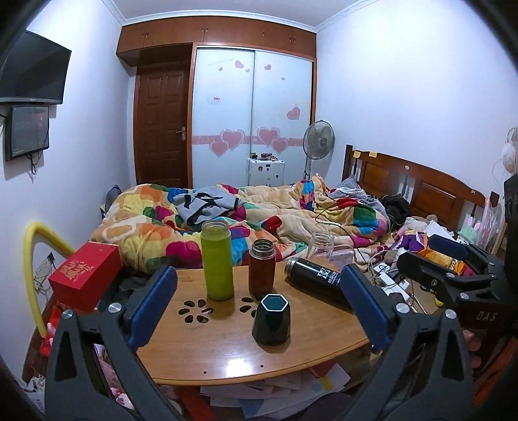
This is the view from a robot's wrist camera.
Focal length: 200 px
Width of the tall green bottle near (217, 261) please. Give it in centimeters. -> roughly 6.0 centimeters
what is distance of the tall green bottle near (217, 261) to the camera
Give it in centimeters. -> roughly 38.5 centimeters
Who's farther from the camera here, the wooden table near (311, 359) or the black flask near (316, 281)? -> the black flask
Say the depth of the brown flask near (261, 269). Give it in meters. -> roughly 0.419 meters
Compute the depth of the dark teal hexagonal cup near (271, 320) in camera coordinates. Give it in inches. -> roughly 11.6 inches
